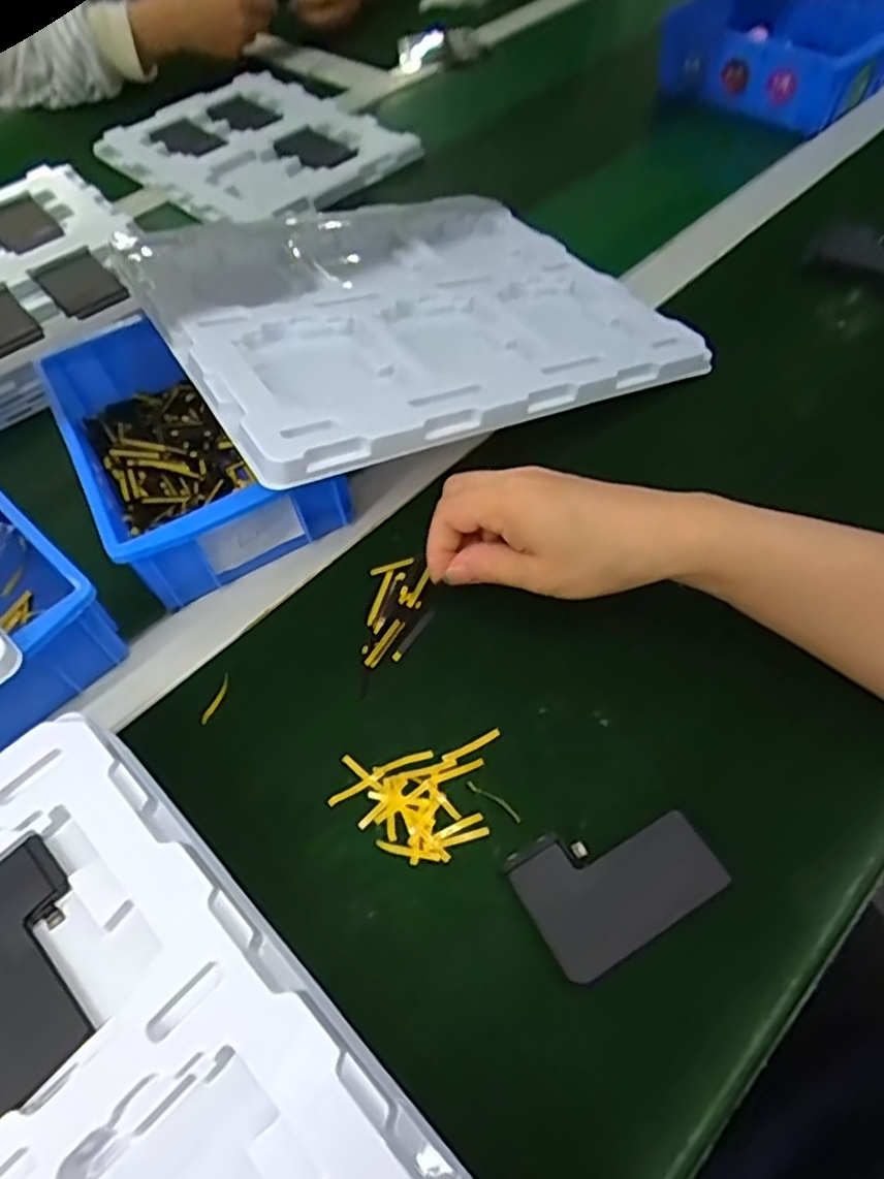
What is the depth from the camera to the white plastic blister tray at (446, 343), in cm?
50.0
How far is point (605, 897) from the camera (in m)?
0.30
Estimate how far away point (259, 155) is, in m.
0.76
